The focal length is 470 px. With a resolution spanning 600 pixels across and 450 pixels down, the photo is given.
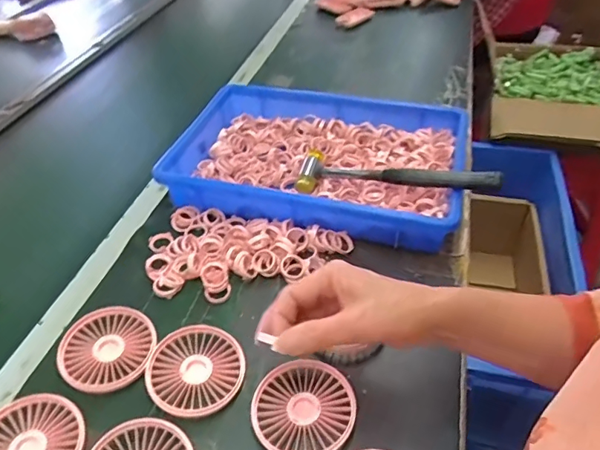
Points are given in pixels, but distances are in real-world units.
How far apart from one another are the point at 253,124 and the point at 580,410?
0.571 m

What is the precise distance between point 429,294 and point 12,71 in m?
1.295

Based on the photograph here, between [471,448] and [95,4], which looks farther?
[95,4]

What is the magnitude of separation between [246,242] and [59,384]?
0.230 m

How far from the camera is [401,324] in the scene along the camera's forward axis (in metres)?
0.353

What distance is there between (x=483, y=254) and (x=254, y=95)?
599 millimetres

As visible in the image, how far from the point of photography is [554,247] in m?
1.014

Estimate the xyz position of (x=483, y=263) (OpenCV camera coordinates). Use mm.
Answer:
(388, 81, 997)

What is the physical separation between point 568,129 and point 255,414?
94.6 centimetres

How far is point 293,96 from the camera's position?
719mm

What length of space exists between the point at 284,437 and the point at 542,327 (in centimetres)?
22.7

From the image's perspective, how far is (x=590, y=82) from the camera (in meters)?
1.105

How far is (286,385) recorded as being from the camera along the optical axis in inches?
16.85

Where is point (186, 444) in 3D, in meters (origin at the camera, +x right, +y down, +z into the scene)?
(-0.095, 0.183, 0.395)

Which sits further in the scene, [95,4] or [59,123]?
[95,4]

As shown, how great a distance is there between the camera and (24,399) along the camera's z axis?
1.382ft

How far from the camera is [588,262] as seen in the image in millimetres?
1610

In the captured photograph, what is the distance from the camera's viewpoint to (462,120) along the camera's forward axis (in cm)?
67.1

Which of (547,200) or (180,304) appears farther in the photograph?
(547,200)

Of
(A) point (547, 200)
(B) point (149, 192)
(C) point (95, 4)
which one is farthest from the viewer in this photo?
(C) point (95, 4)

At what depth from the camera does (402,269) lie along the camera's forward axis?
54.0cm

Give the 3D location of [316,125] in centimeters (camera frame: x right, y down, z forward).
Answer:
(2.5, -14.7, 70.1)

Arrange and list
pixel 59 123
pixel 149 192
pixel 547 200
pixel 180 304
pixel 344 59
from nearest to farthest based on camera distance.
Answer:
1. pixel 180 304
2. pixel 149 192
3. pixel 547 200
4. pixel 344 59
5. pixel 59 123
